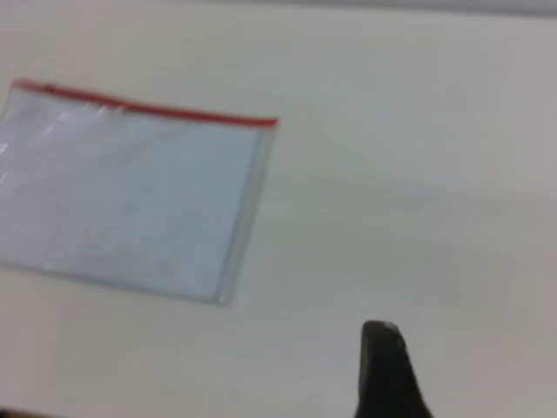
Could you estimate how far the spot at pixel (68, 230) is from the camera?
The depth is 564 mm.

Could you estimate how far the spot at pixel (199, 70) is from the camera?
The depth is 661 mm.

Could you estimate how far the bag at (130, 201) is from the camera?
The depth is 575 mm.

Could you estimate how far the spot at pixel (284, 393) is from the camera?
The depth is 473 mm.

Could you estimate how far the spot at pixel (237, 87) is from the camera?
The depth is 643 mm.

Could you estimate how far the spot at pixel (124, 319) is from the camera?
The depth is 516 mm.

